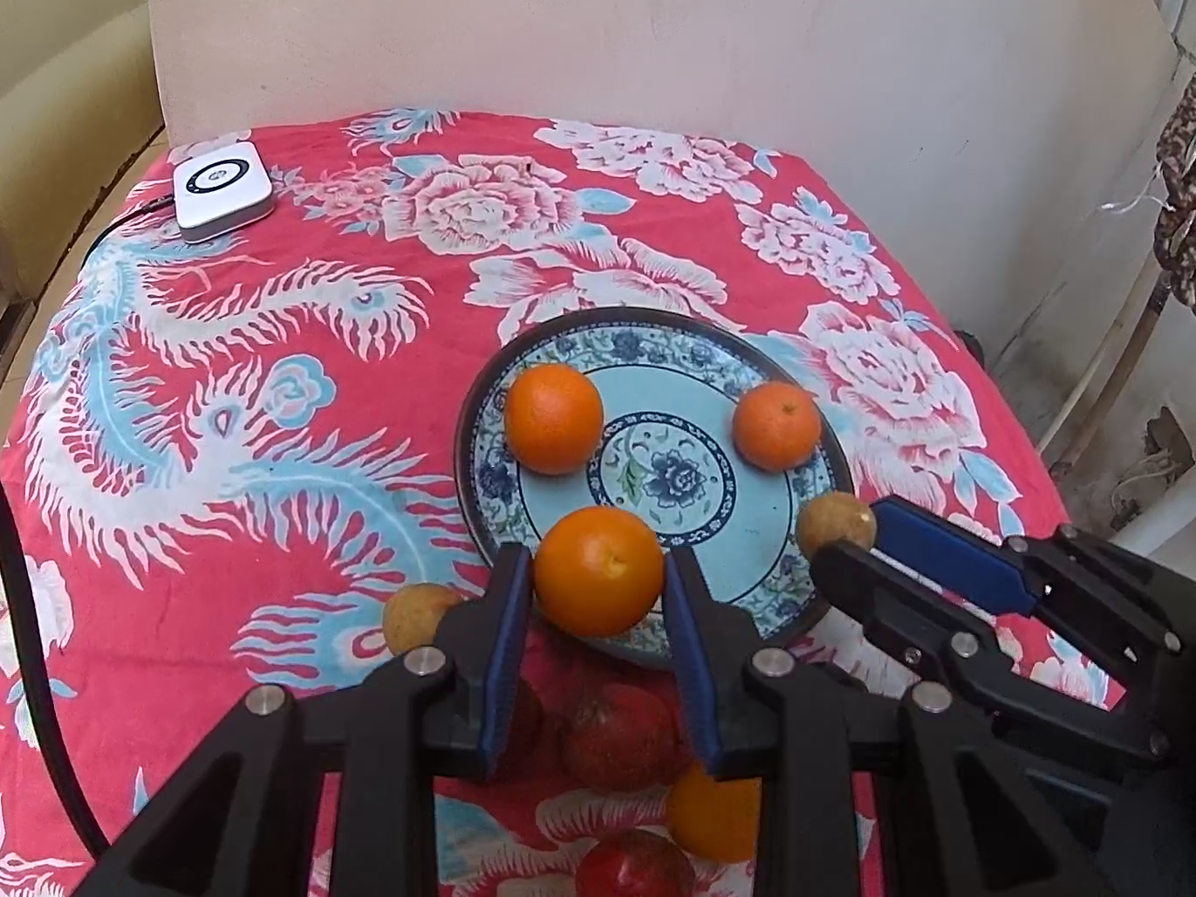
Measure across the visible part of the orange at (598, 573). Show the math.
Actual span ≈ 3.0 cm
Opposite edges: (598, 506), (598, 636)
Span in pixels = 636 - 506 = 130 px
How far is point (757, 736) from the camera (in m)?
0.07
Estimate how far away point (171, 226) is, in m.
0.23
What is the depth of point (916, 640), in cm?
9.9
